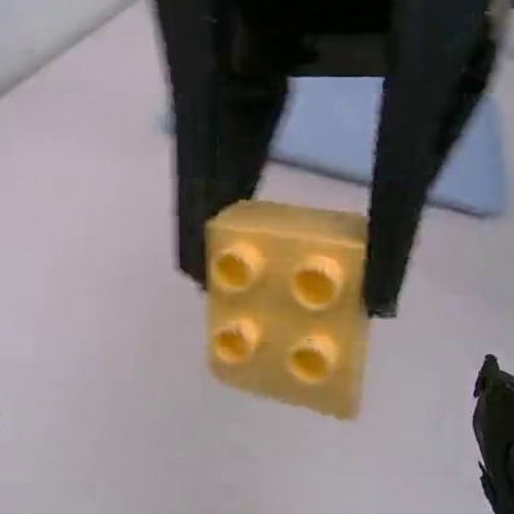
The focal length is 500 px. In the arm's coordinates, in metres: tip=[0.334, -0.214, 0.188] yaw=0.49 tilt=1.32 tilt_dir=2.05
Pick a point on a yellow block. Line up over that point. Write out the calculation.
Yellow block: pixel (275, 316)
Spot straight below the gripper: below the image
Error right in the image ≈ 0.008 m
Error up in the image ≈ 0.011 m
Image right, in the arm's axes = (cos(yaw), sin(yaw)) = (cos(0.49), sin(0.49)) = (0.882, 0.471)
Image up, in the arm's axes = (-sin(yaw), cos(yaw)) = (-0.471, 0.882)
Move = error right × image right + error up × image up = 0.008 × (0.882, 0.471) + 0.011 × (-0.471, 0.882) = (0.002, 0.013) m
Target = tip + move = (0.334, -0.214) + (0.002, 0.013) = (0.336, -0.201) m
Distance to move = √(0.002² + 0.013²) = 0.013 m
Lined up already (within 0.02 m)? 0.013 < 0.02, so yes
